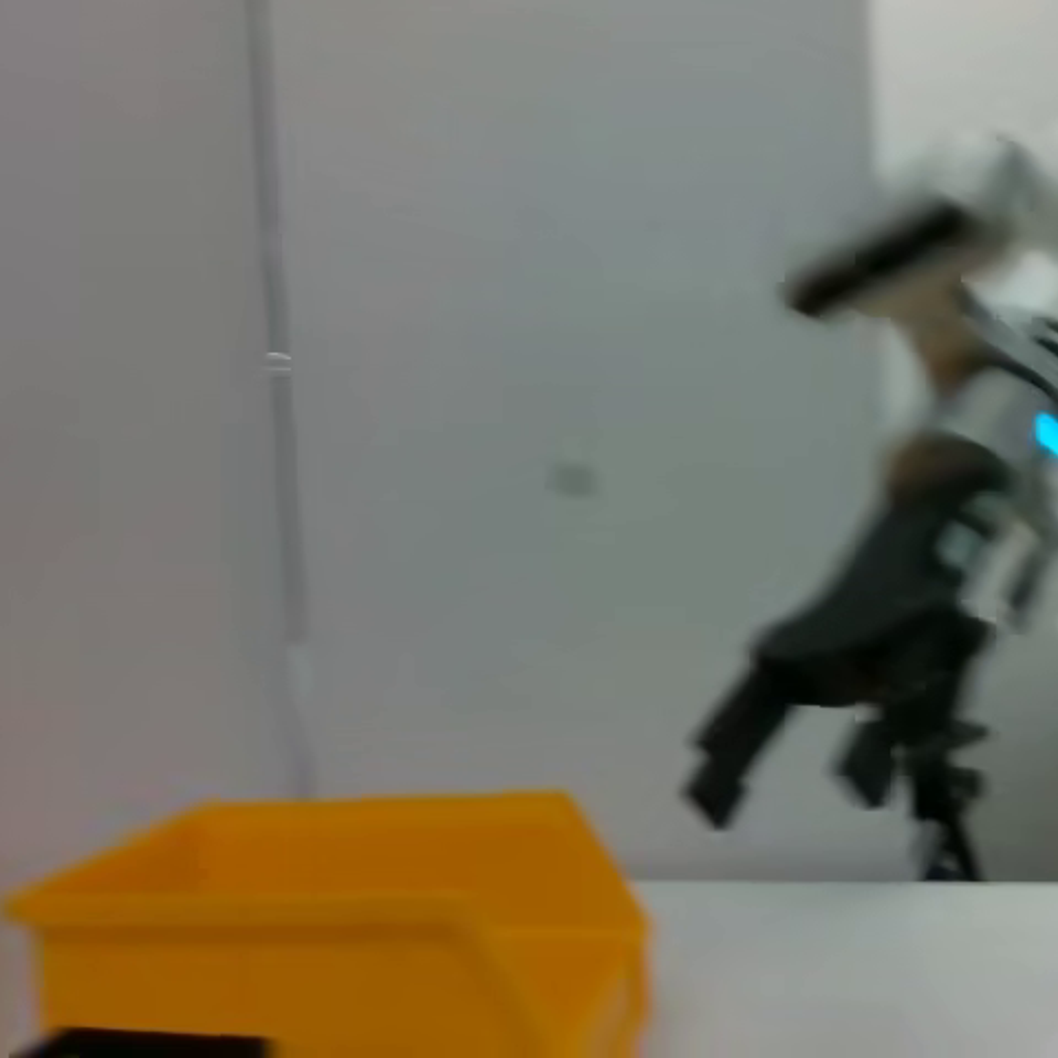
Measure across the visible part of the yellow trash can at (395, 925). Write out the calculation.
Actual size: about 24.9 cm
Opposite edges: (29, 925), (646, 925)
Size in the image = 646 - 29 = 617 px
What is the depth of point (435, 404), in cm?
90.0
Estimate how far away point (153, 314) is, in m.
0.789
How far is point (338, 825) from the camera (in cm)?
61.8
